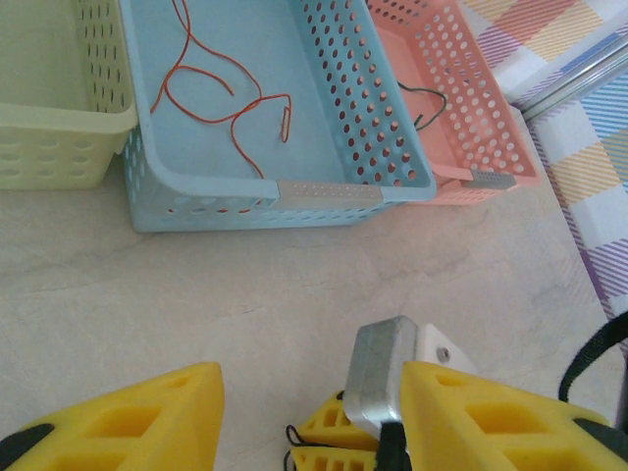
When you look at this picture and think about how far things are from the camera, which would you say is nearer, the pink basket seen at (x=432, y=69) or pixel (x=87, y=392)? -> Pixel (x=87, y=392).
Distance from camera to the green basket seen at (x=59, y=146): does it exceed 10 centimeters? -> Yes.
For pixel (x=591, y=129) and the blue basket seen at (x=333, y=192), how much farther from the camera is the first? -> About 46.2 centimeters.
Who is nearer to the camera, pixel (x=370, y=27) or pixel (x=173, y=357)? -> Pixel (x=173, y=357).
What distance is pixel (x=348, y=132) from the camera at? -> About 35.4 centimeters.
I want to know how far pixel (x=226, y=49) is from the camera. -> About 33.8 centimeters.
How far does the camera sit from pixel (x=214, y=49)? -> About 33.0 centimeters.
What's the length of the vector from pixel (x=226, y=49) to the blue basket seen at (x=333, y=192)? -> About 20.1 centimeters.
